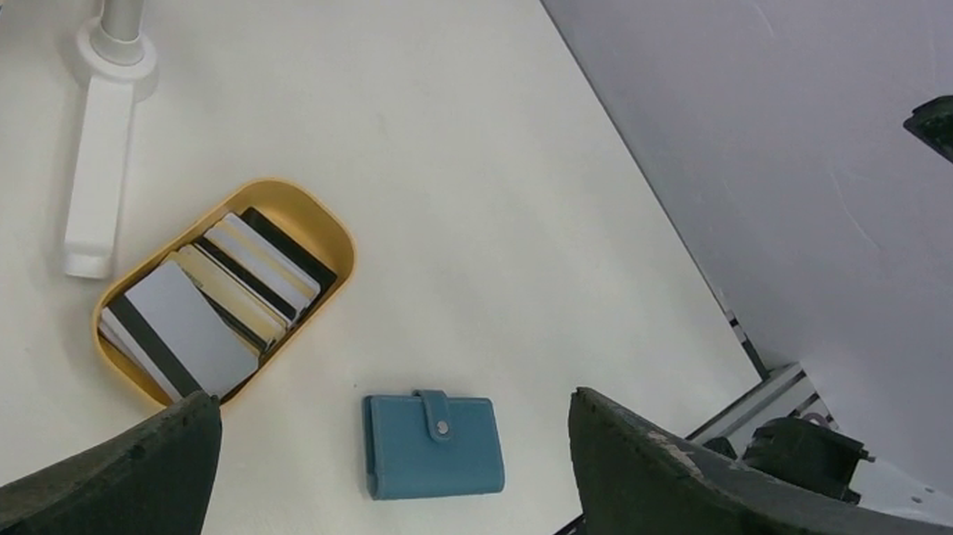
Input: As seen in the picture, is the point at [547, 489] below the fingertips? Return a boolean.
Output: True
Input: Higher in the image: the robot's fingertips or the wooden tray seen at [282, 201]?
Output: The wooden tray seen at [282, 201]
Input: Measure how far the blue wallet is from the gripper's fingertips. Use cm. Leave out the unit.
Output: 29.6
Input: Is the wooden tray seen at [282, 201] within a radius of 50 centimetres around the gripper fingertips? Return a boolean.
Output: True
